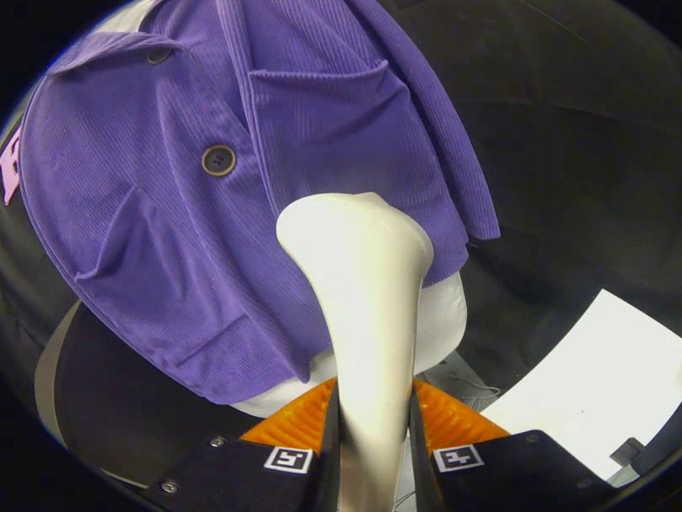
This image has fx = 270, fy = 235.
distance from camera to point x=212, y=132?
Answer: 132mm
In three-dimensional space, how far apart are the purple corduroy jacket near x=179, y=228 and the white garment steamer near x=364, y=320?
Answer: 135mm
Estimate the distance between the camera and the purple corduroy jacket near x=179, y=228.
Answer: 158mm
